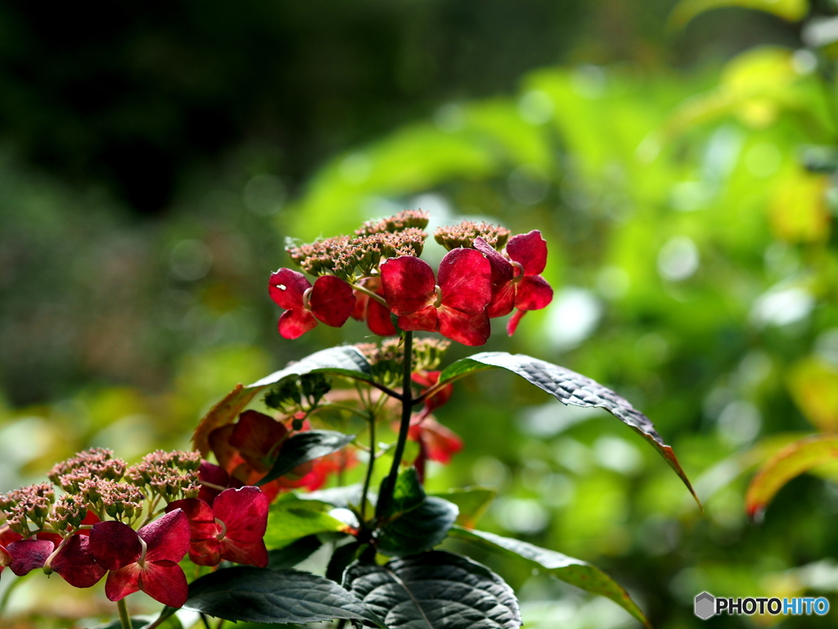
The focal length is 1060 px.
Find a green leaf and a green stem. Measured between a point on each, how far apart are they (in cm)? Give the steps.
Green leaf: at (567, 394), depth ≈ 29.0 cm
Green stem: at (403, 427), depth ≈ 31.8 cm
Difference across the image ≈ 4.7 cm
Depth difference = 31.8 - 29.0 = 2.8 cm
Straight-line distance = √(difference across the image² + depth difference²) = √(4.7² + 2.8²) = 5.5 cm
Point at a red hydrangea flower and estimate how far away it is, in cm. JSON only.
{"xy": [443, 297], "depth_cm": 29.9}
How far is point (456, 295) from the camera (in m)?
0.300
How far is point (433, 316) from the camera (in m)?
0.299
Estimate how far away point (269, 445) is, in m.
0.329
